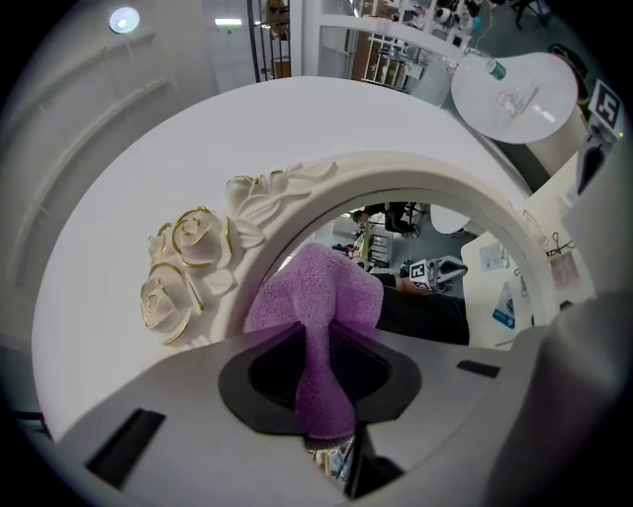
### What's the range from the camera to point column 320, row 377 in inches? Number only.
3.5

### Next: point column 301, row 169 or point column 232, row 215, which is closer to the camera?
point column 232, row 215

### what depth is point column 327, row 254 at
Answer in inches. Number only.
4.3

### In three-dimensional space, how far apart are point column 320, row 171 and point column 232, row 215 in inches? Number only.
3.6

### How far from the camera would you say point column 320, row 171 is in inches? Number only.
5.4

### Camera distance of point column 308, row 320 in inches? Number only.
3.8

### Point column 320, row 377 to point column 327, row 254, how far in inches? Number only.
3.6

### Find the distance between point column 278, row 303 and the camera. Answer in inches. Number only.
4.0

